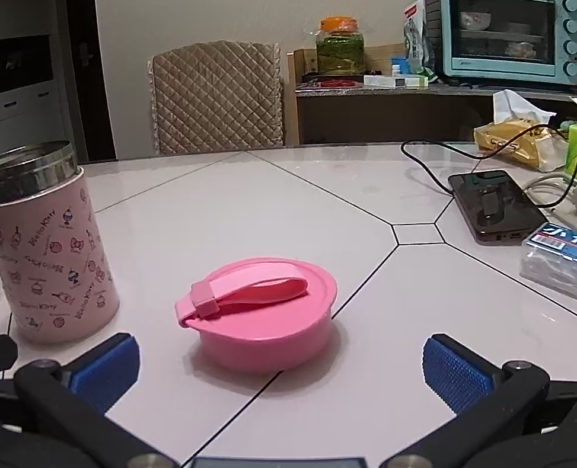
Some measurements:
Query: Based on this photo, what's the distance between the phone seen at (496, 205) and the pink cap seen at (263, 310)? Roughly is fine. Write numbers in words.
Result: two hundred ninety-four millimetres
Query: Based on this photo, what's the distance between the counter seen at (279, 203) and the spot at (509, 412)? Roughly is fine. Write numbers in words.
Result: four hundred fifty millimetres
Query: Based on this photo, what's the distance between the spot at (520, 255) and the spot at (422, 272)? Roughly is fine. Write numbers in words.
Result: eighty-five millimetres
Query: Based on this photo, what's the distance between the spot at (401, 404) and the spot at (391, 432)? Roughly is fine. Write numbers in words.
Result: twenty-one millimetres
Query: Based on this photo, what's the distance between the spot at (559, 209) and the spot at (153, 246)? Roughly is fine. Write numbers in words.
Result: four hundred thirty-seven millimetres
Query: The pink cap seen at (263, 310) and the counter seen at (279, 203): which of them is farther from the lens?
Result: the counter
